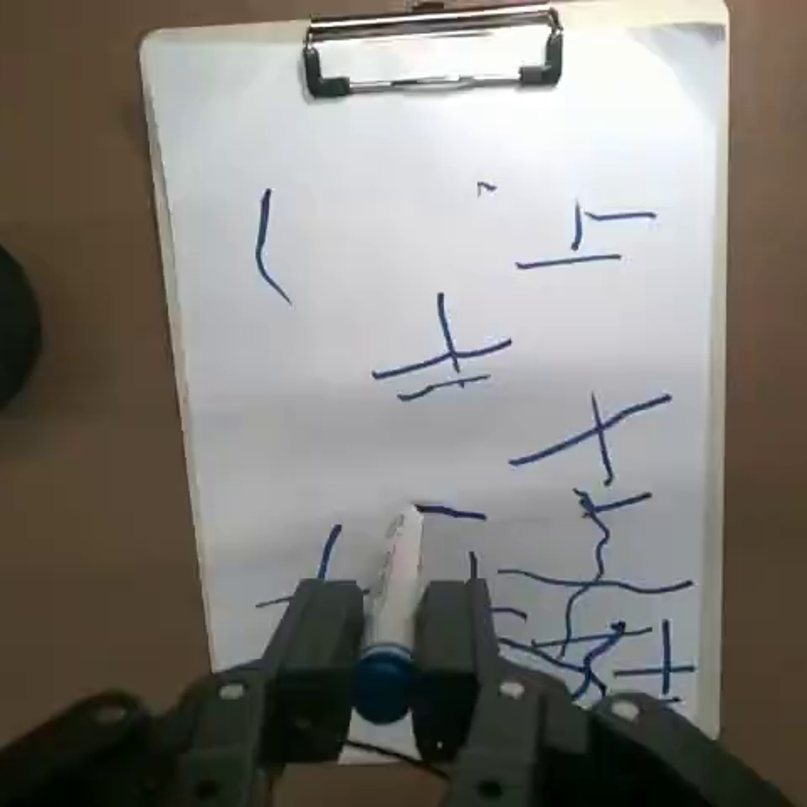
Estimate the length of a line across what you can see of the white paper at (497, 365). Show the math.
Real span ~ 22.0 cm
Edge pixels: (176, 363), (719, 367)
Span in the image = sqrt((719 - 176)**2 + (367 - 363)**2) = 543 px
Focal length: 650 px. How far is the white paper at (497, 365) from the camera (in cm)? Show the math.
Distance = focal length * real span / span in the image = 650 * 22.0 / 543 = 26.3 cm
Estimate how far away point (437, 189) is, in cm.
25.1
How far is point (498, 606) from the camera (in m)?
0.279
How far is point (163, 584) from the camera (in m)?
0.282
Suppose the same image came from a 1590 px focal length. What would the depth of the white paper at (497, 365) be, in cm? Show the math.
Distance = focal length * real span / span in the image = 1590 * 22.0 / 543 = 64.4 cm
